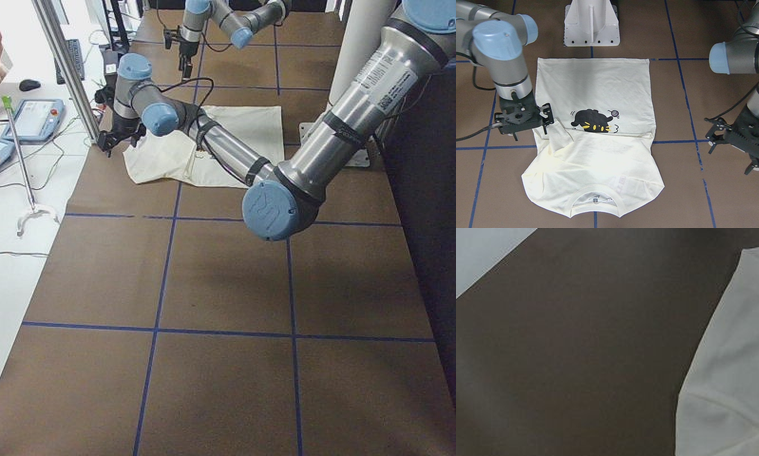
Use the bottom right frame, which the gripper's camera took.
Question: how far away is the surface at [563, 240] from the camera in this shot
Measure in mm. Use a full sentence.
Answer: In this image, the depth of the surface at [563, 240] is roughly 468 mm.

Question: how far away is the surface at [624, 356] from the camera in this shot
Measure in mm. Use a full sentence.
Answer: In this image, the depth of the surface at [624, 356] is roughly 429 mm.

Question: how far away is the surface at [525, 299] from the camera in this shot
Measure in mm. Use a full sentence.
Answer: In this image, the depth of the surface at [525, 299] is roughly 455 mm.

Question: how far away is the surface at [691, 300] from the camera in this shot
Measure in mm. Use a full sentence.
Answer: In this image, the depth of the surface at [691, 300] is roughly 436 mm.

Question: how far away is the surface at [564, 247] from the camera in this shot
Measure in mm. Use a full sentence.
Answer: In this image, the depth of the surface at [564, 247] is roughly 465 mm.

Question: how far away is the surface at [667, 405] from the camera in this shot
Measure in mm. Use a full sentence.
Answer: In this image, the depth of the surface at [667, 405] is roughly 413 mm.

